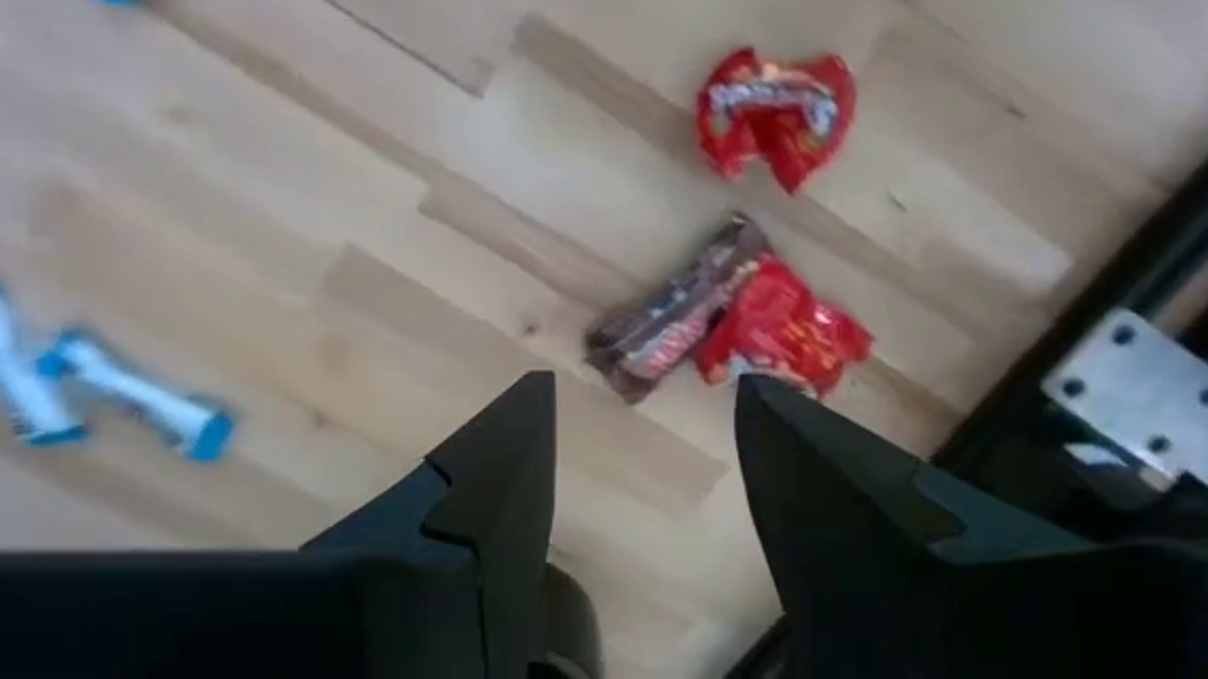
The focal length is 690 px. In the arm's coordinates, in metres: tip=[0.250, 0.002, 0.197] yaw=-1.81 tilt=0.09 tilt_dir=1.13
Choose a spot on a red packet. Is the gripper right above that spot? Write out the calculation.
Red packet: pixel (783, 337)
Where the gripper would land: (663, 176)
Error right in the image: about 0.055 m
Error up in the image: about -0.065 m
Image right, in the arm's axes = (cos(yaw), sin(yaw)) = (cos(-1.81), sin(-1.81)) = (-0.237, -0.972)
Image up, in the arm's axes = (-sin(yaw), cos(yaw)) = (0.972, -0.237)
Move = error right * image right + error up * image up = 0.055 * (-0.237, -0.972) + (-0.065) * (0.972, -0.237) = (-0.076, -0.038) m
Goal = tip + move = (0.250, 0.002) + (-0.076, -0.038) = (0.174, -0.036) m
Length of the move = sqrt((-0.076)^2 + (-0.038)^2) = 0.085 m
Lined up (within 0.02 m)? 0.085 >= 0.02, so no
